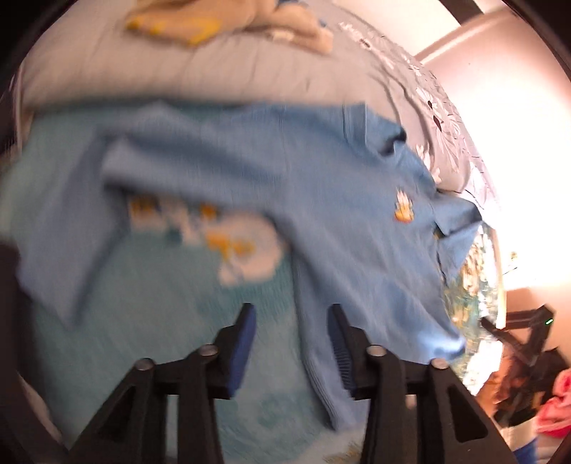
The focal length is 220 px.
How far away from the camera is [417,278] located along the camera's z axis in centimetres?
26.5

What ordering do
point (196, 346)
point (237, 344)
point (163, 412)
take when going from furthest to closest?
point (196, 346) > point (237, 344) > point (163, 412)

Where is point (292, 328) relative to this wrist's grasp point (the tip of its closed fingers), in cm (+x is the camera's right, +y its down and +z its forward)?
(0.5, 3.6, 5.3)

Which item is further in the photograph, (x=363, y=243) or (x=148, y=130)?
(x=363, y=243)

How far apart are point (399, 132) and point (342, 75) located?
11.8 centimetres

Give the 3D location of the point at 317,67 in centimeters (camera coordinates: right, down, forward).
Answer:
(3.9, -23.3, 20.8)

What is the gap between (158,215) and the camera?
6.10 inches

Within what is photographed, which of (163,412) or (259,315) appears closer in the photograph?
(163,412)

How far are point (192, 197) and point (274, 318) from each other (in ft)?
0.407

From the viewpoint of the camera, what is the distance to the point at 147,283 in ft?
0.465

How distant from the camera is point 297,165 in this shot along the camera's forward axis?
217mm

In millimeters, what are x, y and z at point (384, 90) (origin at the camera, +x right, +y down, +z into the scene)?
(166, -270, 274)

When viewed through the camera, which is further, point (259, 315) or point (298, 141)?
point (298, 141)

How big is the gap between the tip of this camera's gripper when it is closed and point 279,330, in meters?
0.060

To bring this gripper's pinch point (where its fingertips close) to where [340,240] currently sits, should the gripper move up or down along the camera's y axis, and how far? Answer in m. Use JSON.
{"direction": "up", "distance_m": 0.043}

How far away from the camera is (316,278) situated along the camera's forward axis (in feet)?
0.660

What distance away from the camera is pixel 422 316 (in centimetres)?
25.7

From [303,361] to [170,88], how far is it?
11.42 inches

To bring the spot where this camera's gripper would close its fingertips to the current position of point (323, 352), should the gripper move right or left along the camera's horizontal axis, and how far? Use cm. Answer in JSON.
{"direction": "right", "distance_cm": 3.4}

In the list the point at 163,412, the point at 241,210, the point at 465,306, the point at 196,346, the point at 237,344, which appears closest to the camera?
the point at 163,412

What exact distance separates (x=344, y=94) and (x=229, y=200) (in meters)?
0.202

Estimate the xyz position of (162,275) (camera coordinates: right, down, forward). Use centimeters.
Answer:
(-9.7, 2.1, 14.9)

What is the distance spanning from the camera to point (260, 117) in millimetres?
209

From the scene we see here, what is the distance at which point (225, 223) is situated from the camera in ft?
0.583

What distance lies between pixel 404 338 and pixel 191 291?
0.254 metres

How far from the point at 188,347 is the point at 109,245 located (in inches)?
4.09

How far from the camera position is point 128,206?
14.5cm
